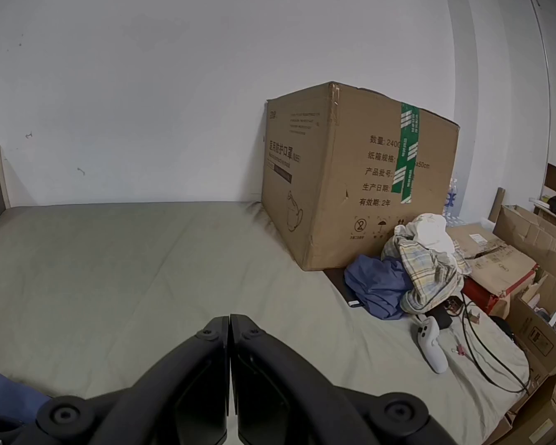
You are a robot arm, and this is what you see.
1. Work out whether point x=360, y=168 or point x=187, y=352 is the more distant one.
point x=360, y=168
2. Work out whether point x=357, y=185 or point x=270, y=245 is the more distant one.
point x=270, y=245
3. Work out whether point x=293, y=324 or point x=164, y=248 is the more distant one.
point x=164, y=248
